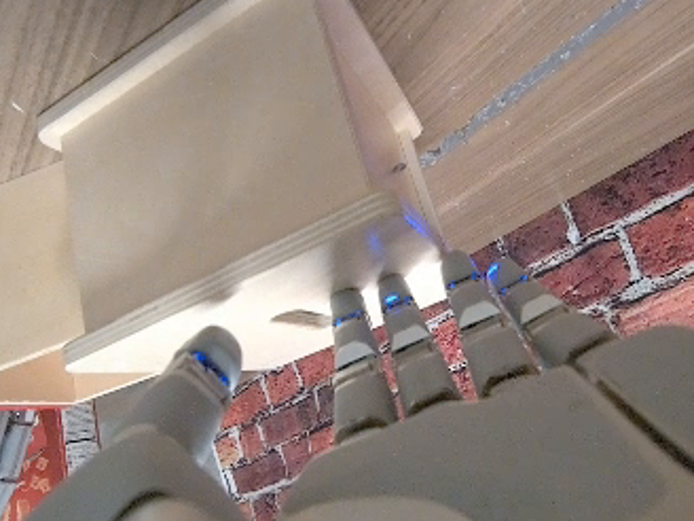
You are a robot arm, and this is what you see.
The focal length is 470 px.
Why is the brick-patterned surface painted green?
It isn't green; it's red.
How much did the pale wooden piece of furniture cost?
Can't tell from the photo.
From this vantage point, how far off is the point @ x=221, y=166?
0.166m
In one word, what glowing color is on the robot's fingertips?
Blue
